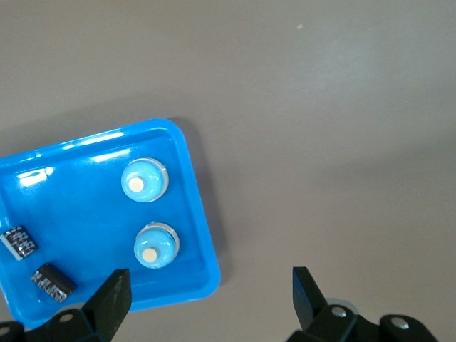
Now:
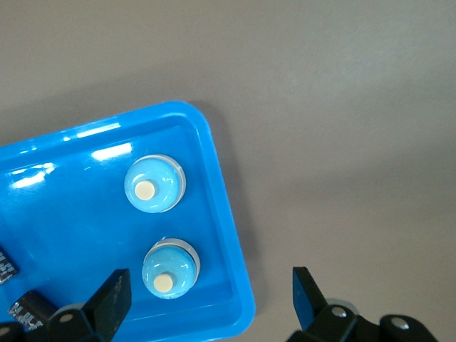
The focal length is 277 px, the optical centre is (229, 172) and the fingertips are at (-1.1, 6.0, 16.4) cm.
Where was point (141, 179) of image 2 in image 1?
[133, 176]
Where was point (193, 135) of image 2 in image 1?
[173, 144]
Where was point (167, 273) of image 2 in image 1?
[153, 248]
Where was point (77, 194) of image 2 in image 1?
[82, 189]
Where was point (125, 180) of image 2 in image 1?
[121, 177]
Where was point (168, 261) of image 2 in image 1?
[154, 239]
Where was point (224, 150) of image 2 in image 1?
[197, 155]
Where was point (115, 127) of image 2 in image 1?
[112, 138]
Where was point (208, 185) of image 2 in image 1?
[184, 182]
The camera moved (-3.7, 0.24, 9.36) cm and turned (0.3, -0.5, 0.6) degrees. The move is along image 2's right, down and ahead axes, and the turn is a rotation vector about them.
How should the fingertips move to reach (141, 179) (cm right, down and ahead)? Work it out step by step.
In image 1: (133, 176)
Lens distortion: small
With the camera's turn undone = (133, 176) rotated by (-0.3, 0.5, -0.6) degrees = (136, 178)
Disparity in x = 136 − 141 = -5 px, too small to triangulate
Depth by eye ≈ 27.4 cm
Right of the camera = (x − centre x) × depth ÷ focal length = (141 − 229) × 27.4 ÷ 277 = -8.7 cm
Down from the camera = (y − centre y) × depth ÷ focal length = (179 − 172) × 27.4 ÷ 277 = 0.7 cm
From the fingertips = (right, down, depth) − fingertips = (-8.7, 0.7, 27.4) − (-1.1, 6.0, 16.4) = (-7.6, -5.3, 11.0) cm
Between the fingers? no
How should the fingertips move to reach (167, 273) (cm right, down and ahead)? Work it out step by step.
In image 1: (153, 248)
Lens distortion: small
With the camera's turn undone = (153, 248) rotated by (-0.3, 0.5, -0.6) degrees = (156, 250)
Disparity in y = 250 − 273 = -23 px
Pixels from centre = 250 − 172 = 78 px
Depth = (focal length × move down − pixels from centre × move ahead) ÷ disparity = (277 × 0.24 − 78 × 9.36) ÷ (-23) = (66.48 − 730.08) ÷ (-23) = -663.6 ÷ (-23) = 28.9 cm
Right of the camera ≈ -6.5 cm
Down from the camera ≈ 10.7 cm
From the fingertips = (right, down, depth) − fingertips = (-6.5, 10.7, 28.9) − (-1.1, 6.0, 16.4) = (-5.4, 4.7, 12.5) cm
Between the fingers? no
